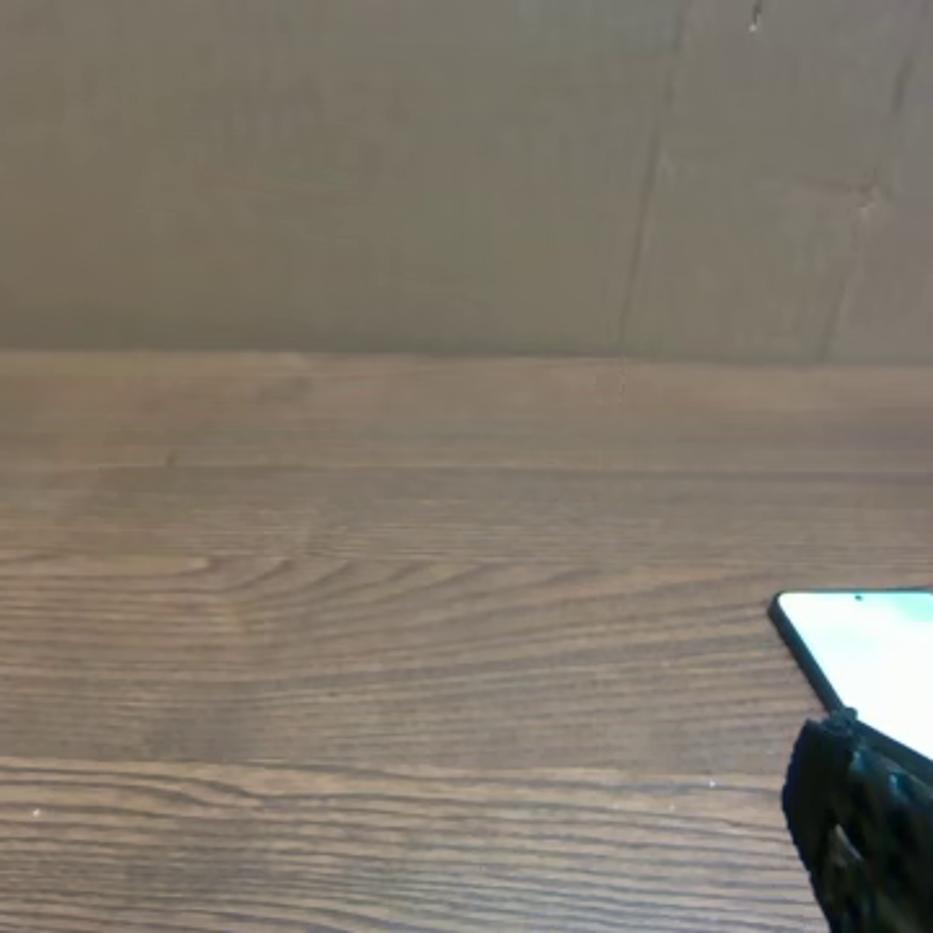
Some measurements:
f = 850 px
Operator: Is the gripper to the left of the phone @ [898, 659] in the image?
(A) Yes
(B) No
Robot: A
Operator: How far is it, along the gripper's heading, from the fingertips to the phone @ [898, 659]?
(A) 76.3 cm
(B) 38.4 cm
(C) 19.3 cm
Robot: C
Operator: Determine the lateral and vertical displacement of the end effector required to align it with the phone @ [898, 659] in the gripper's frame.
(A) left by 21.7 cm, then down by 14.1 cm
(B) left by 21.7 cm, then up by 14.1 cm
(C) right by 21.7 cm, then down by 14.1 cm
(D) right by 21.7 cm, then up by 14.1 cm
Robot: C
